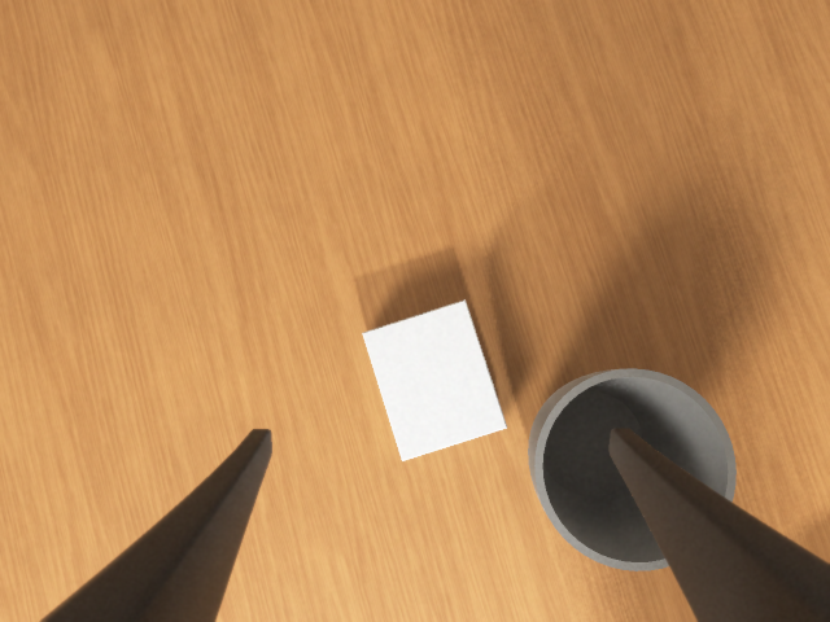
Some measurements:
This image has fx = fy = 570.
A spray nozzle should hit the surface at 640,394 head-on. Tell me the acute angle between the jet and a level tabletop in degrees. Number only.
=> 11
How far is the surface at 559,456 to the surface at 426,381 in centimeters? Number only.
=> 9
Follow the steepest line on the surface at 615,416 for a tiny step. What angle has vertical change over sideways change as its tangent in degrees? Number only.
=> 0
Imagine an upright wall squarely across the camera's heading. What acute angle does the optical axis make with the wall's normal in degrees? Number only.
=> 85
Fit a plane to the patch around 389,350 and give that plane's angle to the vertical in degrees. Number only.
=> 90
